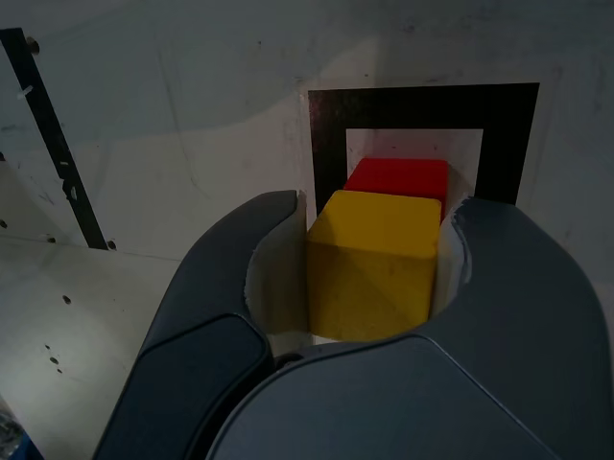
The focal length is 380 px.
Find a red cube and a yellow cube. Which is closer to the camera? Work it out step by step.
Red cube: pixel (399, 177), depth ≈ 15.8 cm
Yellow cube: pixel (374, 264), depth ≈ 10.4 cm
Depths: 10.4 < 15.8
Answer: yellow cube
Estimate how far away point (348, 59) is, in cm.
16.7
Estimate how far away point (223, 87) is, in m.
0.193
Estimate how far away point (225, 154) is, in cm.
21.1
